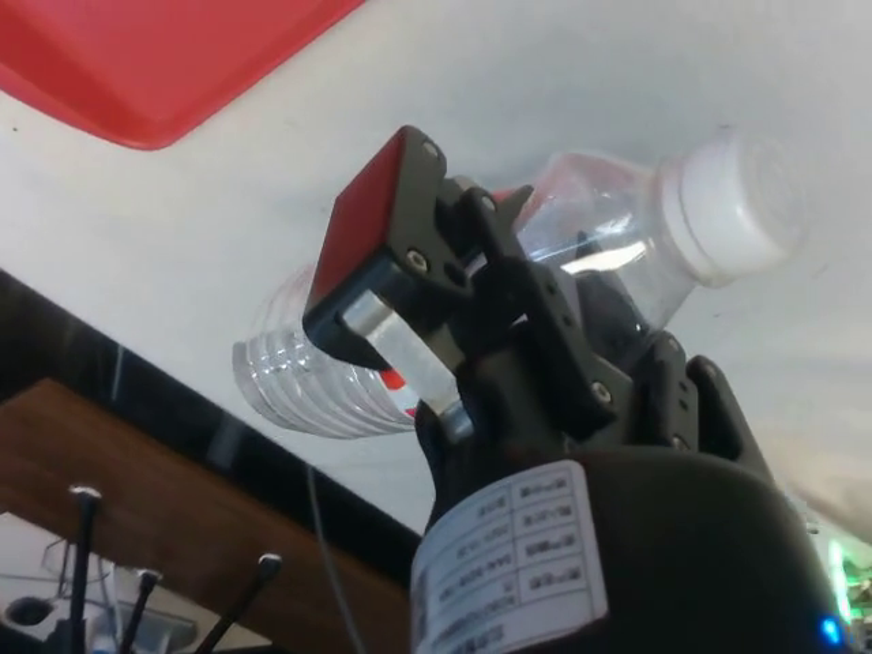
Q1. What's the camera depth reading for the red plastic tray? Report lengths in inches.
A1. 19.4 inches.

